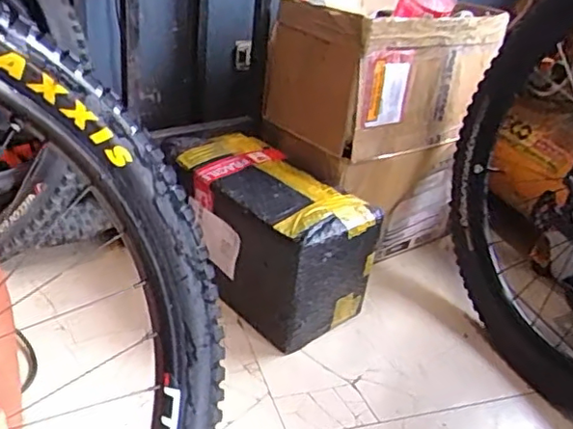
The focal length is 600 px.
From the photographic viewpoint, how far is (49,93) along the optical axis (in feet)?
1.537

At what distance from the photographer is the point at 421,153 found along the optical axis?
1189 millimetres

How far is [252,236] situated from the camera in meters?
0.955

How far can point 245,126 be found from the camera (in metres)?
1.227

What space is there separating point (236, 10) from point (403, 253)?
0.641 metres

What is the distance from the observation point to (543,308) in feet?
3.856

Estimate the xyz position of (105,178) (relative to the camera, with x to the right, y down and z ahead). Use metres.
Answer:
(-0.159, -0.031, 0.522)

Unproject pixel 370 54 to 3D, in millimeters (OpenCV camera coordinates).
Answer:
(137, -261, 987)

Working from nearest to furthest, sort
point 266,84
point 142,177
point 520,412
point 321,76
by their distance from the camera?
point 142,177 < point 520,412 < point 321,76 < point 266,84

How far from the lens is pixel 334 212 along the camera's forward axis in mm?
989

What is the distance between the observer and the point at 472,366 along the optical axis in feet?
3.366

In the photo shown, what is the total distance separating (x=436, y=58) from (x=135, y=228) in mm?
696

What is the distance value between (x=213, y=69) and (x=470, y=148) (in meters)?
0.597

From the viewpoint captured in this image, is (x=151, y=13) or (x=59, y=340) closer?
(x=59, y=340)

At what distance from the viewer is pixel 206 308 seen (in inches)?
23.30

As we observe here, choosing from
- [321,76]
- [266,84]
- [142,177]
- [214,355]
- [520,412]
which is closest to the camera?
[142,177]

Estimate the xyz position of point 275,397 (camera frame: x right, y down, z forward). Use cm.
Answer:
(-1.7, 28.3, 91.4)

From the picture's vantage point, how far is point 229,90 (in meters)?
1.370

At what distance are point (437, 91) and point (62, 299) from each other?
76.6cm

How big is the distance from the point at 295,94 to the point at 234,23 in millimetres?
314

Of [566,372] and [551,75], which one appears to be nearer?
[566,372]

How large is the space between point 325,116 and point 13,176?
54.9 cm

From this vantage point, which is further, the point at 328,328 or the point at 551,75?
the point at 551,75
